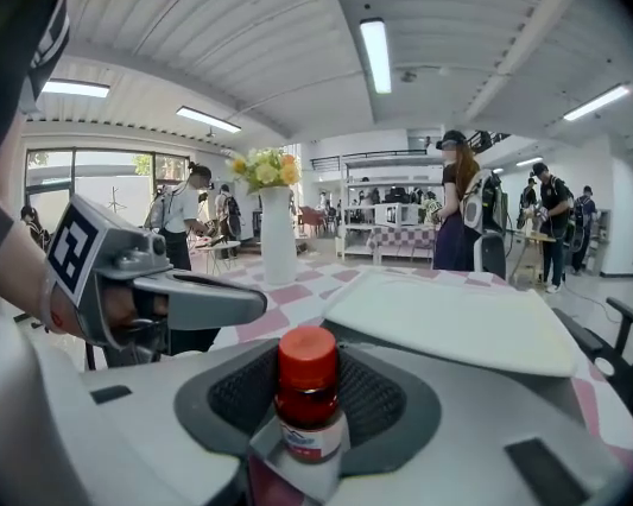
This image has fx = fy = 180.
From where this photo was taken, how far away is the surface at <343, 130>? 11.3ft.
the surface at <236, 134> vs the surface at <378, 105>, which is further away The surface at <236, 134>.
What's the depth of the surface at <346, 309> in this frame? 0.6ft.
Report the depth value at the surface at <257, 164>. 1.3ft.
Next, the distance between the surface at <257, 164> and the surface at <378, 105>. 12.1ft.
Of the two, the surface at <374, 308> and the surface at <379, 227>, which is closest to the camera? The surface at <374, 308>.
